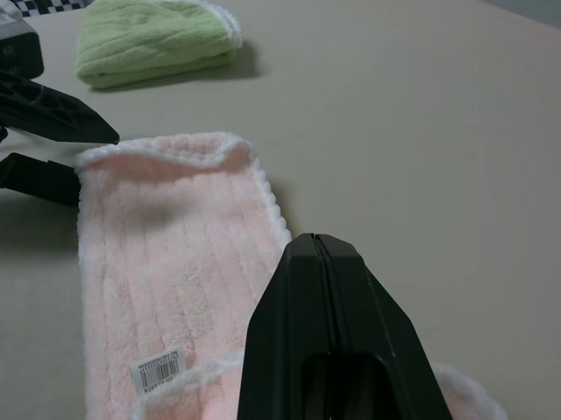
Query: how far is the spot at pixel (86, 194) from the spot at pixel (230, 212) in real life
Tell me briefly.
Result: Best guess: 8.4 centimetres.
Query: how far is the spot at pixel (168, 377) from the spot at pixel (145, 402) in real life
Tell me briefly.
Result: Best guess: 1.1 centimetres.
Query: how far is the spot at pixel (301, 302) from the spot at pixel (17, 46) in real life
Tell me briefly.
Result: Best guess: 24.0 centimetres.
Query: If I'm looking through this camera, how far away is the spot at pixel (86, 194)? Tell me briefly.
Result: About 19.6 centimetres.
Query: i need the depth for the spot at pixel (119, 353)
Tell me briefly.
Result: Maybe 14.3 centimetres.
